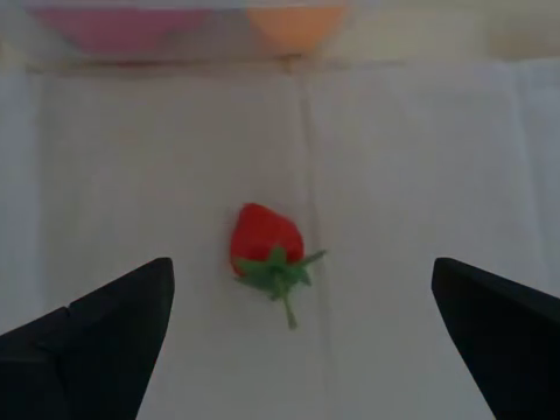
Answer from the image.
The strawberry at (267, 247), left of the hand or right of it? Left.
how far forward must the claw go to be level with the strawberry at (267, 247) 4.0 centimetres.
